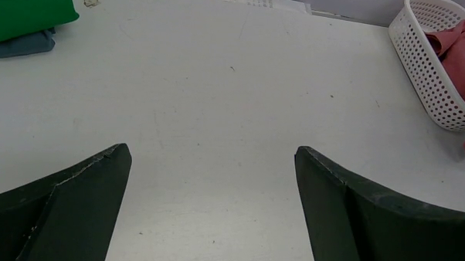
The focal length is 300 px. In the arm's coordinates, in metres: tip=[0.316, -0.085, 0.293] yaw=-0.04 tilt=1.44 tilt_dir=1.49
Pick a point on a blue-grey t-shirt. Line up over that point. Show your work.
Blue-grey t-shirt: at (19, 45)
Spot straight below the gripper: (145, 241)
Offset right in the image: about -0.208 m
Offset up in the image: about 0.234 m
Image right, in the arm's axes = (cos(yaw), sin(yaw)) = (cos(-0.04), sin(-0.04)) = (0.999, -0.040)
Image up, in the arm's axes = (-sin(yaw), cos(yaw)) = (0.040, 0.999)
Move = offset right * image right + offset up * image up = -0.208 * (0.999, -0.040) + 0.234 * (0.040, 0.999) = (-0.198, 0.242) m
New position = tip + move = (0.316, -0.085) + (-0.198, 0.242) = (0.118, 0.157) m
Length of the move = sqrt((-0.198)^2 + 0.242^2) = 0.313 m
Lined up to begin with (within 0.02 m)? 0.313 >= 0.02, so no
